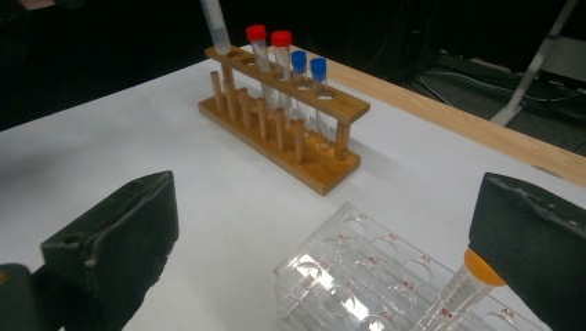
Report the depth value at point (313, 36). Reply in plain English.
In this image, the depth of point (313, 36) is roughly 168 centimetres.
